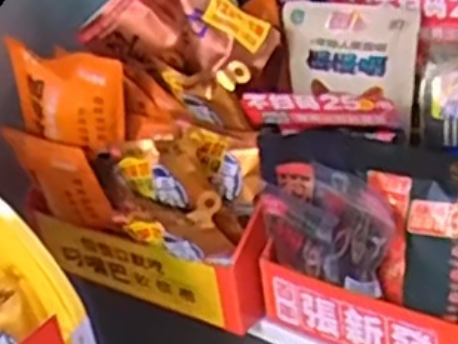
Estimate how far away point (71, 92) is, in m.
0.89
